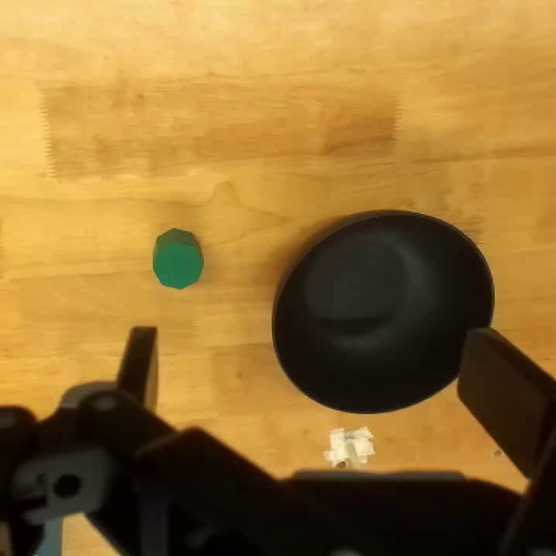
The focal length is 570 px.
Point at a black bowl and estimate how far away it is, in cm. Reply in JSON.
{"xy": [385, 292], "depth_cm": 49.1}
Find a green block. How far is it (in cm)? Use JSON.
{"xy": [179, 263], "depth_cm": 43.0}
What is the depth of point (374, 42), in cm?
41.6
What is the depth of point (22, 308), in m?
0.483
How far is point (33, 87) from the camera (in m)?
0.415
